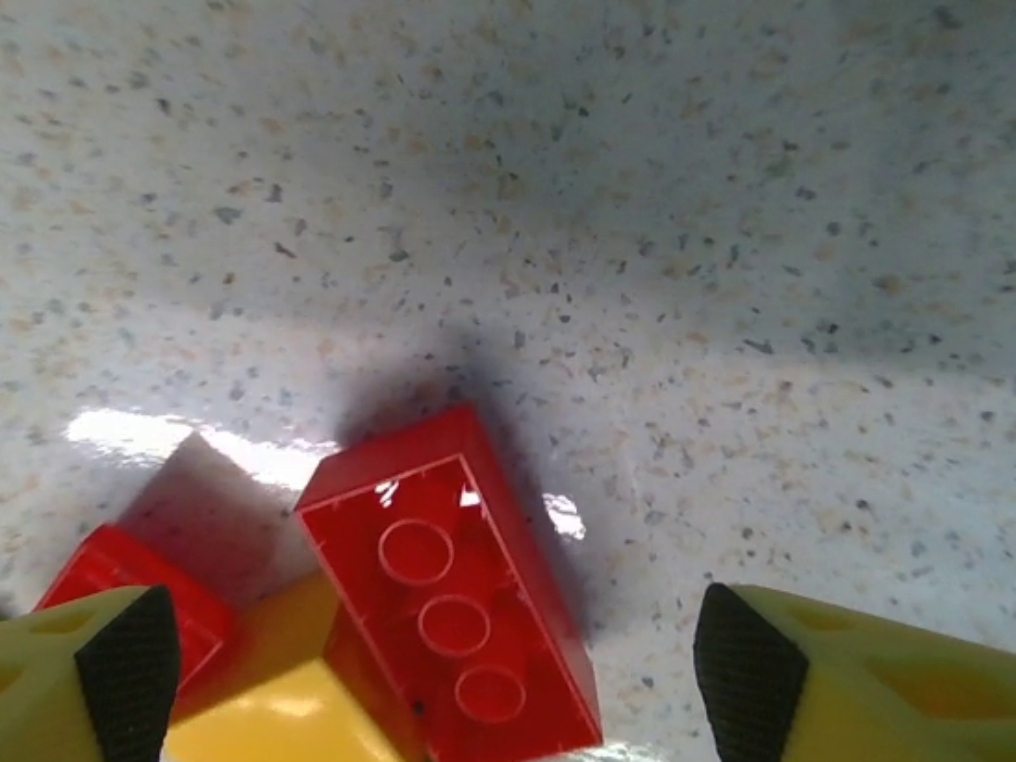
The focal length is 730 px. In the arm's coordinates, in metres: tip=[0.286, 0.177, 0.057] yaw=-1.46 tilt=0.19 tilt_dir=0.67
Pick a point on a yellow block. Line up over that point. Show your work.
Yellow block: pixel (293, 716)
Spot straight below the gripper: (452, 508)
Gap right in the picture ≈ -0.027 m
Gap up in the picture ≈ -0.036 m
Picture right, in the arm's axes = (cos(yaw), sin(yaw)) = (cos(-1.46), sin(-1.46)) = (0.111, -0.994)
Picture up, in the arm's axes = (-sin(yaw), cos(yaw)) = (0.994, 0.111)
Move = gap right × picture right + gap up × picture up = -0.027 × (0.111, -0.994) + (-0.036) × (0.994, 0.111) = (-0.039, 0.023) m
Target = tip + move = (0.286, 0.177) + (-0.039, 0.023) = (0.247, 0.200) m
Distance to move = √((-0.039)² + 0.023²) = 0.045 m
Already lined up (within 0.02 m)? 0.045 ≥ 0.02, so no
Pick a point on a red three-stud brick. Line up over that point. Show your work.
Red three-stud brick: pixel (451, 614)
Spot straight below the gripper: (452, 508)
Gap right in the picture ≈ 0.000 m
Gap up in the picture ≈ -0.020 m
Picture right, in the arm's axes = (cos(yaw), sin(yaw)) = (cos(-1.46), sin(-1.46)) = (0.111, -0.994)
Picture up, in the arm's axes = (-sin(yaw), cos(yaw)) = (0.994, 0.111)
Move = gap right × picture right + gap up × picture up = 0.000 × (0.111, -0.994) + (-0.020) × (0.994, 0.111) = (-0.020, -0.002) m
Target = tip + move = (0.286, 0.177) + (-0.020, -0.002) = (0.266, 0.175) m
Distance to move = √((-0.020)² + (-0.002)²) = 0.02010 m
Already lined up (within 0.02 m)? 0.02010 ≥ 0.02, so no
